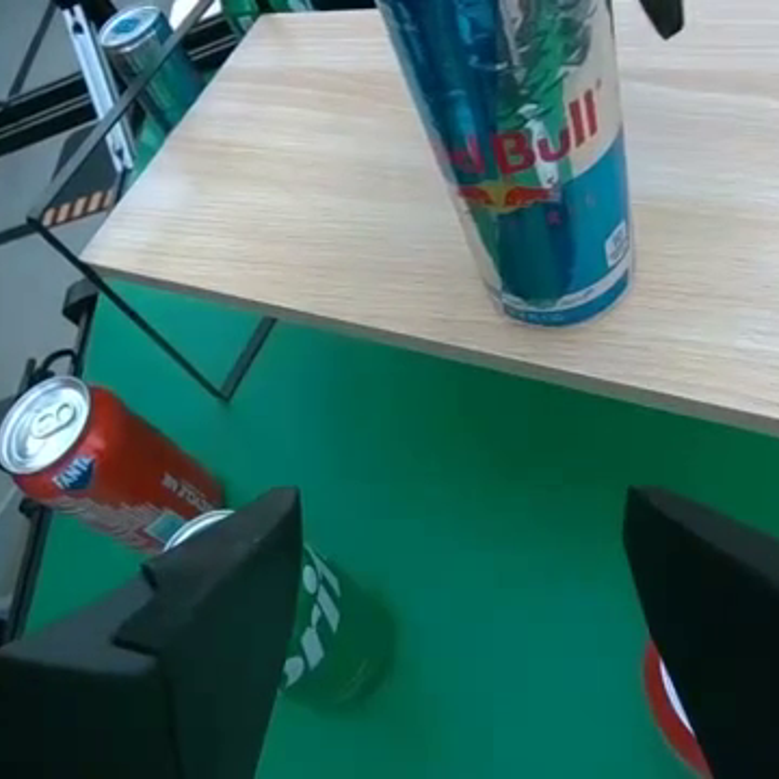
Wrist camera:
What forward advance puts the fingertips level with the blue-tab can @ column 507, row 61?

7.3 cm.

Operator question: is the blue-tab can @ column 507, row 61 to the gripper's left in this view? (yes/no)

No.

